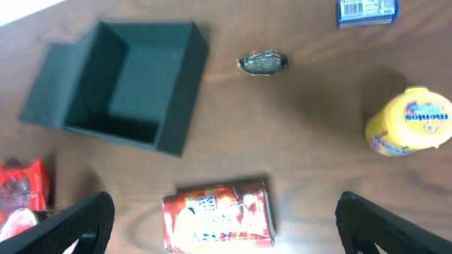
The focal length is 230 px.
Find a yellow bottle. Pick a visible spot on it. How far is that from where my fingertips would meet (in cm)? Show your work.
Where the fingertips would meet: pixel (223, 209), depth ~ 9.5 cm
Yellow bottle: pixel (409, 121), depth ~ 21.6 cm
Forward = object depth - fingertip depth = 21.6 - 9.5 = 12.1 cm
Right of the fingertips ~ 17.7 cm
Down from the fingertips ~ -3.9 cm
Total distance = sqrt(forward**2 + right**2 + down**2) = sqrt(12.1**2 + 17.7**2 + (-3.9)**2) = 21.8 cm
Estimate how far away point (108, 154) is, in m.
0.416
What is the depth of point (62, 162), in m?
0.442
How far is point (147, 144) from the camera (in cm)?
30.5
